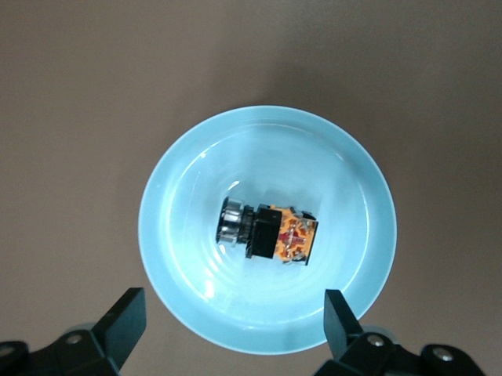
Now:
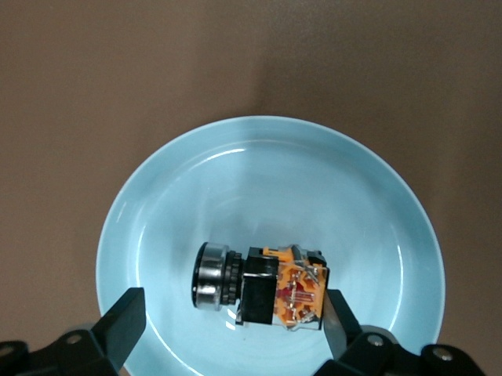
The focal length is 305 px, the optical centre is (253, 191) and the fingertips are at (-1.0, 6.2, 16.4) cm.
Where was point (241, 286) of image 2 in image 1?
[253, 230]
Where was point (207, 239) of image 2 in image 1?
[228, 195]
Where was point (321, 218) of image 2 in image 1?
[313, 187]
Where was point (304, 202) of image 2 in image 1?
[302, 175]
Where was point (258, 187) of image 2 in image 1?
[267, 160]
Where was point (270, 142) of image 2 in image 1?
[278, 126]
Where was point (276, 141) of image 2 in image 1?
[282, 125]
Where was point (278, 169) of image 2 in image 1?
[283, 147]
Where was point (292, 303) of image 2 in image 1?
[288, 245]
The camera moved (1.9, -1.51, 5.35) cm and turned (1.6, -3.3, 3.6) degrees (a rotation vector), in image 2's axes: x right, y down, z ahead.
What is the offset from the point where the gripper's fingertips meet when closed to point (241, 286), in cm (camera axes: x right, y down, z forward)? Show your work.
Same point in image 1: (253, 230)
Lens distortion: small
Corrected for the turn = (253, 230) rotated by (-1.6, 3.3, -3.6) degrees = (273, 238)
Disparity in y = 238 − 286 = -48 px
Pixels from centre = 238 − 191 = 47 px
Depth = (focal length × move down − pixels from centre × move ahead) ÷ disparity = (305 × (-1.51) − 47 × 5.35) ÷ (-48) = (-460.55 − 251.45) ÷ (-48) = -712 ÷ (-48) = 14.8 cm
Right of the camera = (x − centre x) × depth ÷ focal length = (241 − 253) × 14.8 ÷ 305 = -0.6 cm
Down from the camera = (y − centre y) × depth ÷ focal length = (286 − 191) × 14.8 ÷ 305 = 4.6 cm
From the fingertips = (right, down, depth) − fingertips = (-0.6, 4.6, 14.8) − (-1.0, 6.2, 16.4) = (0.4, -1.6, -1.6) cm
Between the fingers? maybe
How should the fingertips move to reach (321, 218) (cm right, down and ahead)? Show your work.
Same point in image 1: (313, 187)
Lens distortion: small
Corrected for the turn = (313, 187) rotated by (-1.6, 3.3, -3.6) degrees = (331, 191)
Disparity in y = 191 − 218 = -27 px
Pixels from centre = 191 − 191 = 0 px
Depth = (focal length × move down − pixels from centre × move ahead) ÷ disparity = (305 × (-1.51) − 0 × 5.35) ÷ (-27) = (-460.55 − 0) ÷ (-27) = -460.55 ÷ (-27) = 17.1 cm
Right of the camera = (x − centre x) × depth ÷ focal length = (321 − 253) × 17.1 ÷ 305 = 3.8 cm
Down from the camera = (y − centre y) × depth ÷ focal length = (218 − 191) × 17.1 ÷ 305 = 1.5 cm
From the fingertips = (right, down, depth) − fingertips = (3.8, 1.5, 17.1) − (-1.0, 6.2, 16.4) = (4.8, -4.7, 0.7) cm
Between the fingers? no
